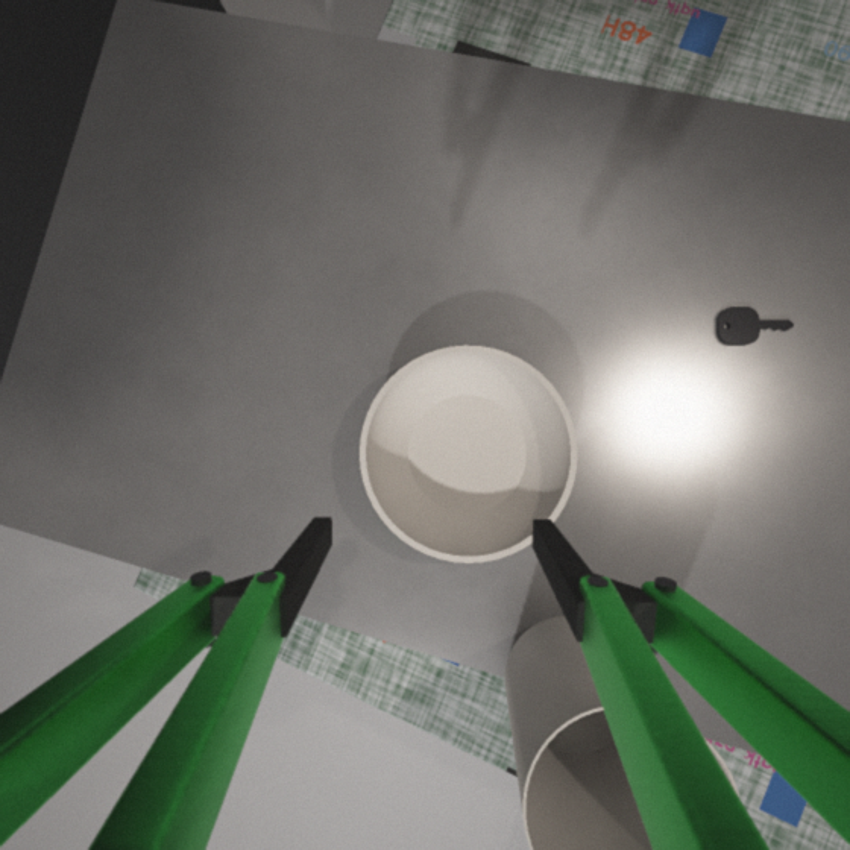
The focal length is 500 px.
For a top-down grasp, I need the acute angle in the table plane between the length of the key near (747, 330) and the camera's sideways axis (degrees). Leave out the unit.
0

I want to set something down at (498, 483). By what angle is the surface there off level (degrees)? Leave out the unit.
0

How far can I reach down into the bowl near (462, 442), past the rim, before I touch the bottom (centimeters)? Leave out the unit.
3.1

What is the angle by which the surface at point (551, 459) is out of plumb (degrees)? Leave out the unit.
36

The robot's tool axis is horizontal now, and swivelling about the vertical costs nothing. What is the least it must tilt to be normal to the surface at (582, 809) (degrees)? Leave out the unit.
1

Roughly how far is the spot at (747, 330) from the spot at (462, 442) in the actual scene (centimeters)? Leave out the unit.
18.0

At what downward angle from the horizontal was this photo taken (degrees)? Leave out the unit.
83

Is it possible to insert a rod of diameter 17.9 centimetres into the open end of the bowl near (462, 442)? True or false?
false

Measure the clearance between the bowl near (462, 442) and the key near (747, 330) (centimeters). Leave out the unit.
11.1

